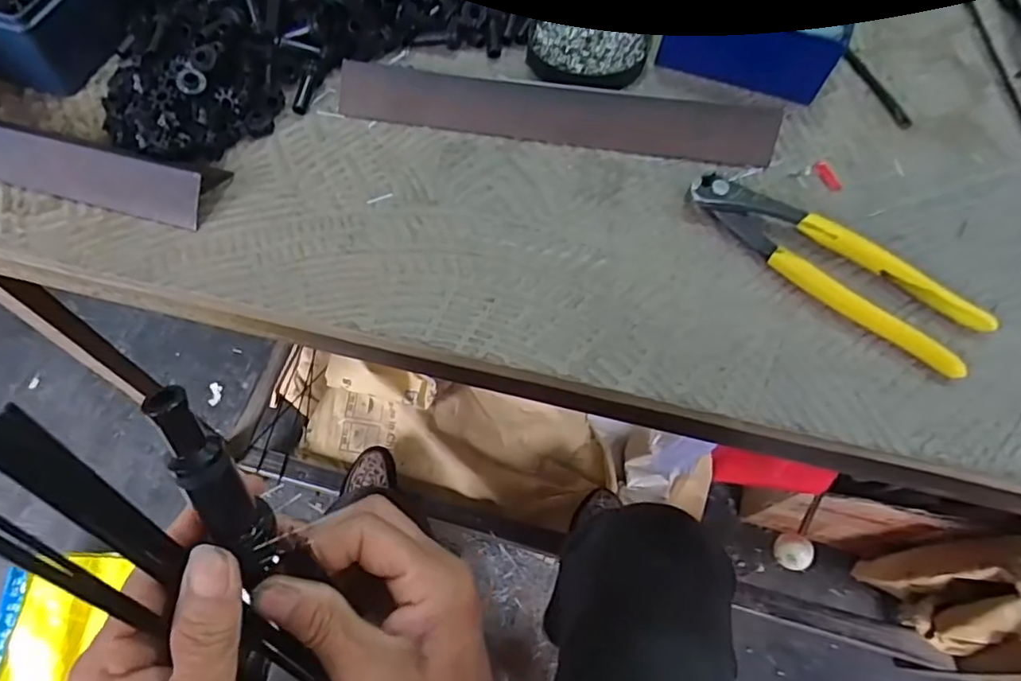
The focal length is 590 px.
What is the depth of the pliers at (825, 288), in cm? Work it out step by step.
Edges: (688, 194), (962, 360)
Physical size across the line of sight ≈ 17.7 cm
Apparent size = √((962 - 688)² + (360 - 194)²) = 320 px
Distance from the camera = focal length · physical size / apparent size = 590 · 17.7 / 320 = 32.6 cm
